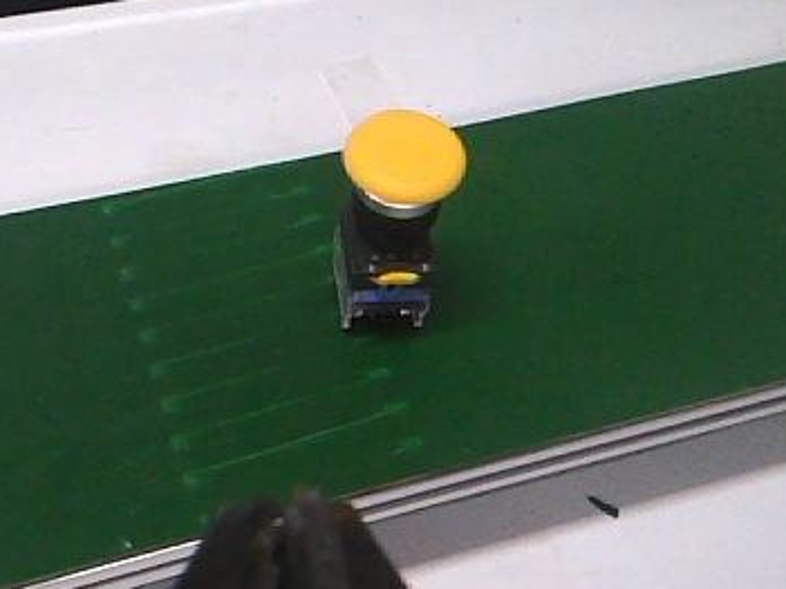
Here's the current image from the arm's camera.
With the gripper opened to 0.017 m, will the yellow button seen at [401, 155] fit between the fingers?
no

